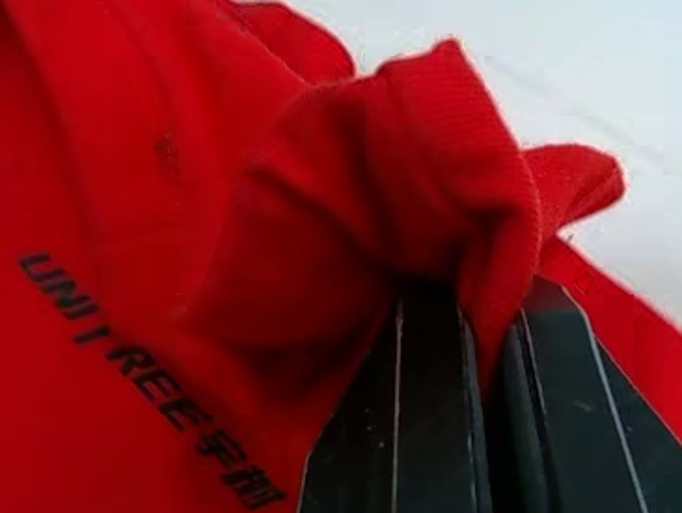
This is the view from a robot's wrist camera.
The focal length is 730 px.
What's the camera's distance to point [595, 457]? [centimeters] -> 5.9 cm
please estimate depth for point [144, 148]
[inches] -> 5.9 in
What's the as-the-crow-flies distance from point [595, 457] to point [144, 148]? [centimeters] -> 11.6 cm
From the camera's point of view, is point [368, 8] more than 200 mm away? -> Yes
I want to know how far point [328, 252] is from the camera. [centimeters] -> 8.5 cm
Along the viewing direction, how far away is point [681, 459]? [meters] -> 0.060 m
